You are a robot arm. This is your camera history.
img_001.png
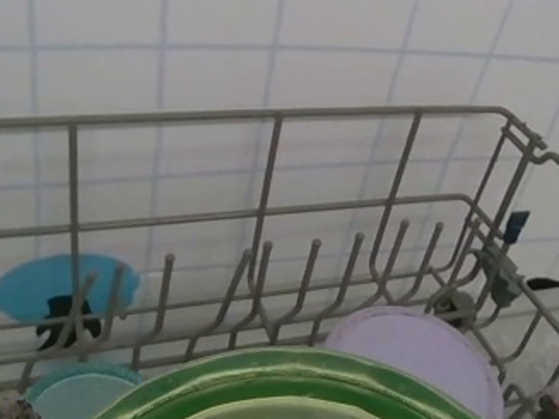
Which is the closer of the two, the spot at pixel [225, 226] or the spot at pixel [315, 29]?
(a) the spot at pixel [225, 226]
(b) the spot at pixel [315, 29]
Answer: b
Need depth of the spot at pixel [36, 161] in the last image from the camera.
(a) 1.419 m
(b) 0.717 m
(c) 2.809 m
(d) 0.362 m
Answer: d
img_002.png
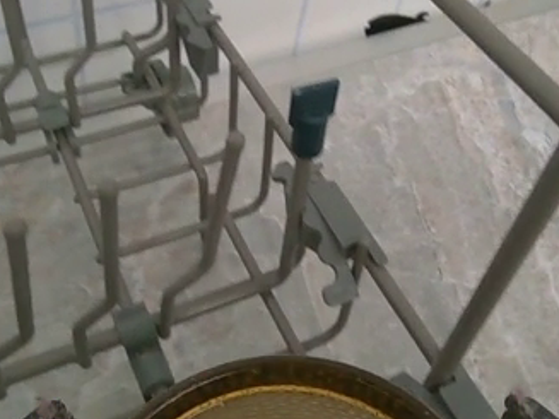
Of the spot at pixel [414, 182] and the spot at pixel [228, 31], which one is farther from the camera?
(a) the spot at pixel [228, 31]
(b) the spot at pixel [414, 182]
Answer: a
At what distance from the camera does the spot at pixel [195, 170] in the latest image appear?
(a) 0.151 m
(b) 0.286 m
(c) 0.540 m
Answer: b
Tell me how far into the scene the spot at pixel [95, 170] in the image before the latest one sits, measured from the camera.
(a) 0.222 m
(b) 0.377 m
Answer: b
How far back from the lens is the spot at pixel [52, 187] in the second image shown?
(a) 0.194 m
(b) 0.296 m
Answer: b
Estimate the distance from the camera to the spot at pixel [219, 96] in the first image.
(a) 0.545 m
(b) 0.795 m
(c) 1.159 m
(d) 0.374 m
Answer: d
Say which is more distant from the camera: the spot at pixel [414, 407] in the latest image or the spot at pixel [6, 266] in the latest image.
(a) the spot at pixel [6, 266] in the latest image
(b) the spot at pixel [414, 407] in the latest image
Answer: a
